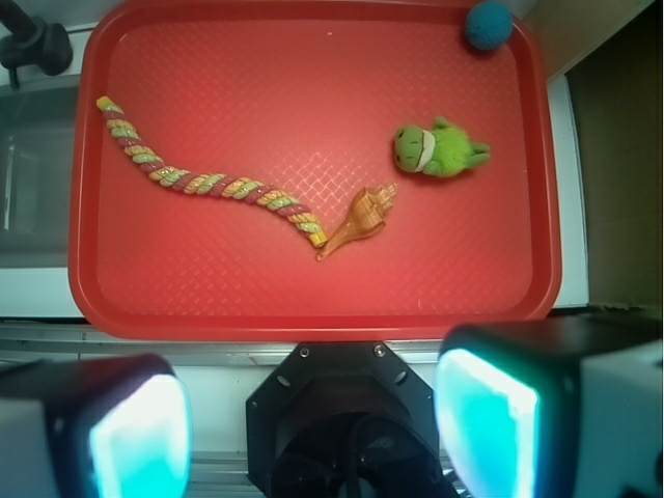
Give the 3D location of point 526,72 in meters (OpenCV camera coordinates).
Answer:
(0.197, -0.169, 0.301)

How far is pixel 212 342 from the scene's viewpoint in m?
0.28

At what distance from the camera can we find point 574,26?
0.835 ft

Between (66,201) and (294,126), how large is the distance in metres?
0.21

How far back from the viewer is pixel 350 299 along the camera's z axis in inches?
11.35

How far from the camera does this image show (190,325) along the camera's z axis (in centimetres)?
27.7

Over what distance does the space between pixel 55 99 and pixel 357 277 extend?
32.5cm

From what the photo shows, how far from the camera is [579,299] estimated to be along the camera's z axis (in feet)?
0.98

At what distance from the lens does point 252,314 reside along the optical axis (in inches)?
11.27

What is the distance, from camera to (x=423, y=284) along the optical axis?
11.43 inches

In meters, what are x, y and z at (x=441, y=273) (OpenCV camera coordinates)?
(0.108, 0.017, 0.291)

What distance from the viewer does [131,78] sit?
29.5 centimetres

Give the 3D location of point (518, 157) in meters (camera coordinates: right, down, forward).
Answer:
(0.183, -0.087, 0.299)

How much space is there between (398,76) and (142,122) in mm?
231

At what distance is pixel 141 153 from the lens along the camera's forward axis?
0.28 meters

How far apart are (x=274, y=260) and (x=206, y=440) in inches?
6.39

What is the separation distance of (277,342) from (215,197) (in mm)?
133

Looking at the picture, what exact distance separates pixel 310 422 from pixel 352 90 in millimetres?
267
